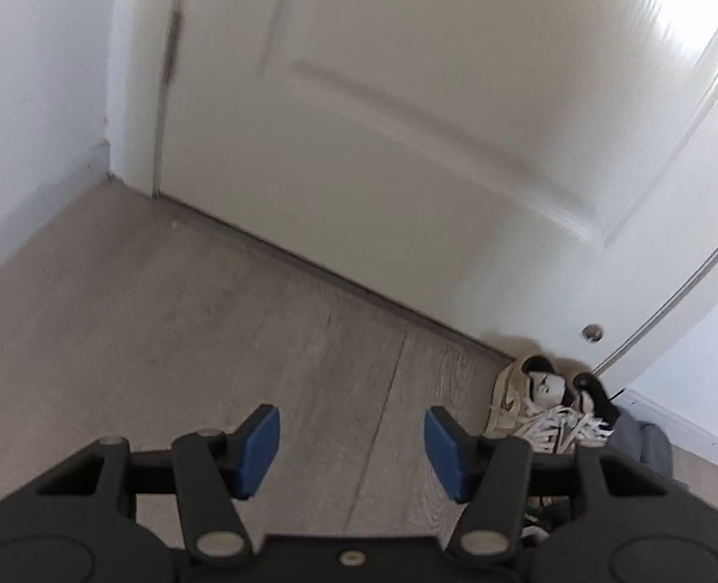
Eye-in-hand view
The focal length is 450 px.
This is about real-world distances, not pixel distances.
1. Kindly provide the distance between pixel (698,474) and pixel (336,259). Say it as you would aloud.
Eighty-five centimetres.
2. is the camera less than 130 centimetres away from pixel (81,300)
Yes.
3. is pixel (336,259) closer than 200 centimetres to the camera
Yes.
